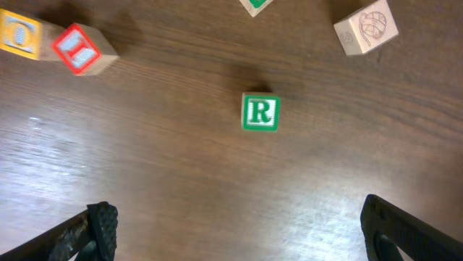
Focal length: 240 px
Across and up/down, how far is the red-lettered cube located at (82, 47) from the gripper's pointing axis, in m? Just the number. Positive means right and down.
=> (-0.119, -0.050)
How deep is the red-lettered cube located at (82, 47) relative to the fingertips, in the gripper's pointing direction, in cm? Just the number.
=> 12.5
